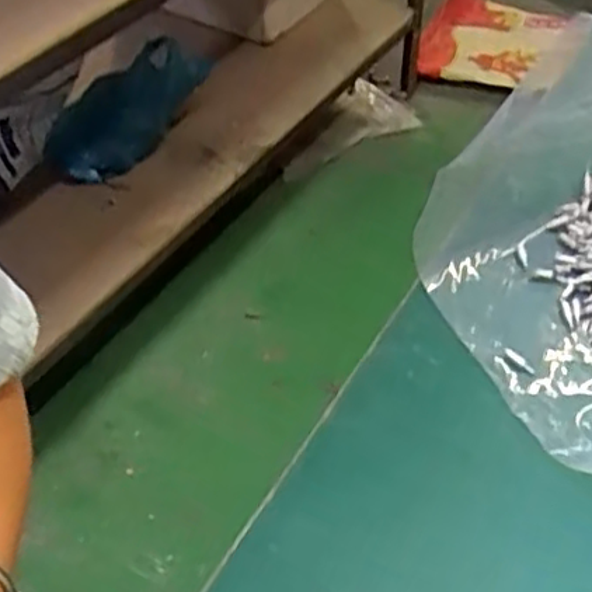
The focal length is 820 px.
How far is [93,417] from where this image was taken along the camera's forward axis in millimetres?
1300

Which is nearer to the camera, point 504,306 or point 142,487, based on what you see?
point 504,306

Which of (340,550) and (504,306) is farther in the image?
(504,306)

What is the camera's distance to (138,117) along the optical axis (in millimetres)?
1402

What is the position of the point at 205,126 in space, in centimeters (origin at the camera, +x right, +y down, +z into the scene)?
(-16.3, -30.5, 151.6)

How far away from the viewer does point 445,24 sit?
7.039ft

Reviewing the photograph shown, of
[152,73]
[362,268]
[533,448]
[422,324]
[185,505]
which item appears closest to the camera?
[533,448]

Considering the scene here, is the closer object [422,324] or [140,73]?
[422,324]

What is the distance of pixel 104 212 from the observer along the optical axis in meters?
1.412

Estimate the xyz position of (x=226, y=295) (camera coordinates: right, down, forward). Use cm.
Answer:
(-13.5, -0.1, 161.6)

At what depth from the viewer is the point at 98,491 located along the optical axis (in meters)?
1.219

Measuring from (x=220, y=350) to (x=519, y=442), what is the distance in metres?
1.060

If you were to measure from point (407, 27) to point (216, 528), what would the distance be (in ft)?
3.976

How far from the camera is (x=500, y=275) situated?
0.511m

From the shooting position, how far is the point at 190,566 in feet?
3.690

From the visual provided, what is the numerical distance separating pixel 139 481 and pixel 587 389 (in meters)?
0.898

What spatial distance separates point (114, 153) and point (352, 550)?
3.769ft

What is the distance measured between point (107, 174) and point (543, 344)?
1.080m

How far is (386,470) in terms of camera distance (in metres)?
0.409

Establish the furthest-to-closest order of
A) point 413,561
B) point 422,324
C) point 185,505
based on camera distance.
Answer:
point 185,505 → point 422,324 → point 413,561

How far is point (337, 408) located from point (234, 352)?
995 millimetres

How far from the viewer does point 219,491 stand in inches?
46.34

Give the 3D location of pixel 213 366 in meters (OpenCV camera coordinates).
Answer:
(-0.138, 0.120, 1.388)
